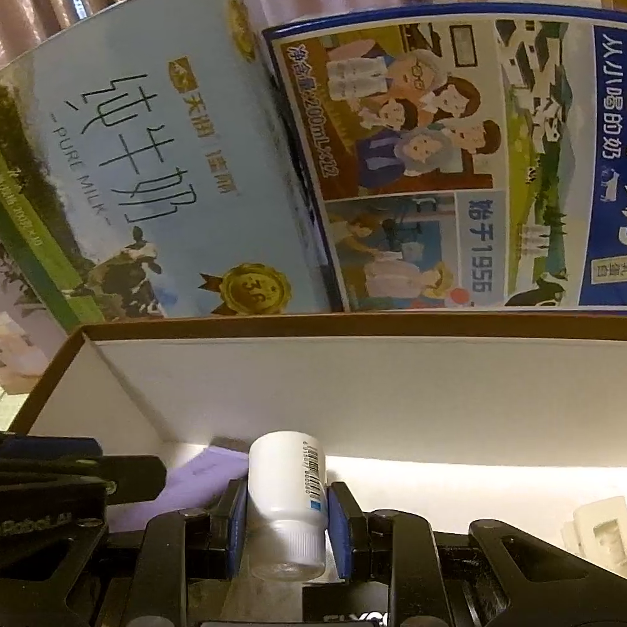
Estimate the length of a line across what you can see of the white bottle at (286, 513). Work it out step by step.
True size ≈ 4.6 cm
Edges: (285, 581), (289, 431)
Size in the image = √((289 - 285)² + (581 - 431)²) = 150 px
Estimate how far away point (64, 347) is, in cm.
24.4
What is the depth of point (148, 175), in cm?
24.0
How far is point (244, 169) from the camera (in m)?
0.24
